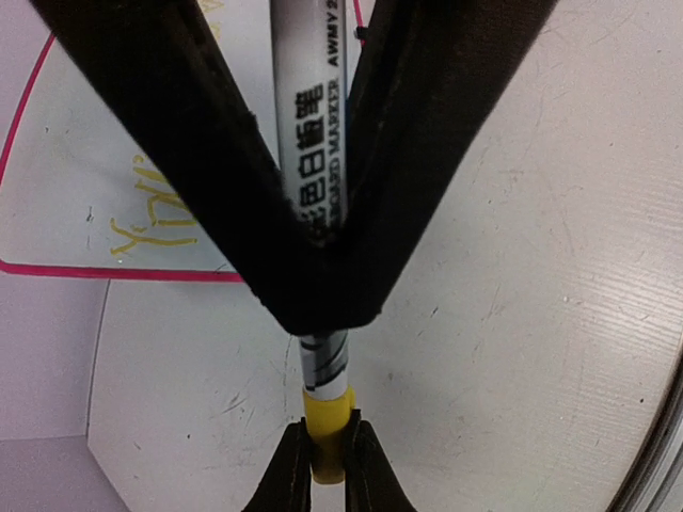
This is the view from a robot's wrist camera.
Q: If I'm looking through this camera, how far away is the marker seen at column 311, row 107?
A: 4.5 centimeters.
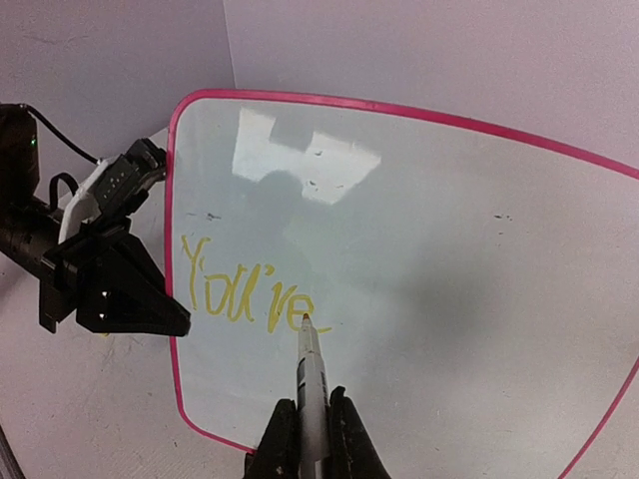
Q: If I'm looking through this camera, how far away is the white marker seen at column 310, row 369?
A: 11.3 centimeters.
